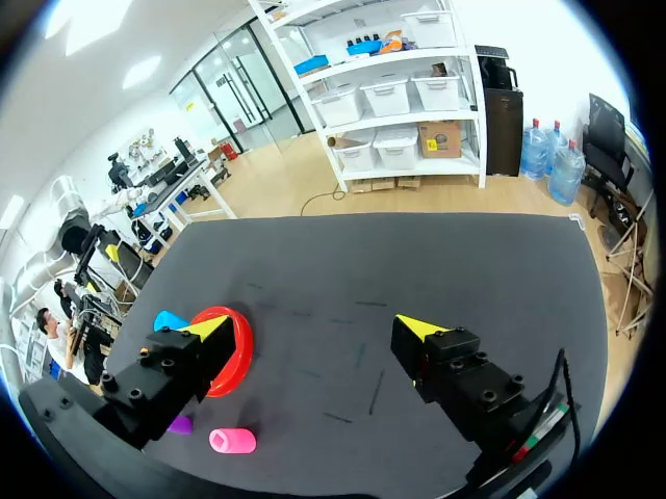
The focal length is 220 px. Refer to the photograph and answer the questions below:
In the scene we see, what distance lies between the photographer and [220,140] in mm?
4230

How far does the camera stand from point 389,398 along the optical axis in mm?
195

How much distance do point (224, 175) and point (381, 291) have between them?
3.838 meters

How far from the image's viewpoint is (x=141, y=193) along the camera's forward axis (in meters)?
1.529

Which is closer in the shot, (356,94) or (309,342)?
(309,342)

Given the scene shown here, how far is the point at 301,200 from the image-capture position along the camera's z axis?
75.41 inches

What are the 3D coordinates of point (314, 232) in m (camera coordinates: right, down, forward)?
(-0.011, -0.021, 0.438)

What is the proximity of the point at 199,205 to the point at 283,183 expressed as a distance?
1.787m

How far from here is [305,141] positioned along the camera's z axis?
9.775ft

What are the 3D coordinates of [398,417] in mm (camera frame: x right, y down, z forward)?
(86, 194, 175)

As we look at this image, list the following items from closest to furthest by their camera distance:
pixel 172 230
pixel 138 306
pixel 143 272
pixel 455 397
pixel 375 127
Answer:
pixel 455 397, pixel 138 306, pixel 375 127, pixel 143 272, pixel 172 230

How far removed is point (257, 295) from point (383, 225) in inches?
10.20

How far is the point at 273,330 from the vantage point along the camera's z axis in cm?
32.0

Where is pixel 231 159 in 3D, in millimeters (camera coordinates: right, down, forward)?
(-1868, -1757, 4130)

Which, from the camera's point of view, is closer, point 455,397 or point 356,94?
point 455,397

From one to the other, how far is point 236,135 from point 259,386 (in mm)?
4836

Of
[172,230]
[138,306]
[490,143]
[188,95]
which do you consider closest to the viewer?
[138,306]

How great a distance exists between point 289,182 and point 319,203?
25.67 inches

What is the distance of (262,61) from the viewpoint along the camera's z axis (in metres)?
2.677

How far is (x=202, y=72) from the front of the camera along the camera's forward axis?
9.766 feet

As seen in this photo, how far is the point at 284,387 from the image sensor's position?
24.9cm

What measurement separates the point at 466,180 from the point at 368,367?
157.9 cm

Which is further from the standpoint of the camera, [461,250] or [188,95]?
[188,95]
